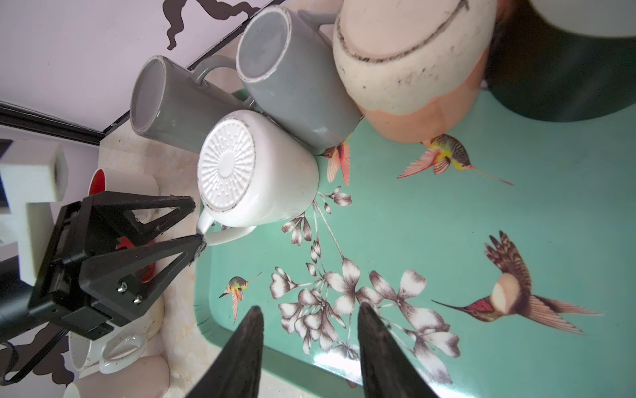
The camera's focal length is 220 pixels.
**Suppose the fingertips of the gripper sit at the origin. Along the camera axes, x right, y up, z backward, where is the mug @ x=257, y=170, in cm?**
(-4.2, 6.6, -8.1)

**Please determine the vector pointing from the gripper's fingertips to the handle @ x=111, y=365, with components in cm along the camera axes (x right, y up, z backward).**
(-25.4, -15.7, -19.0)

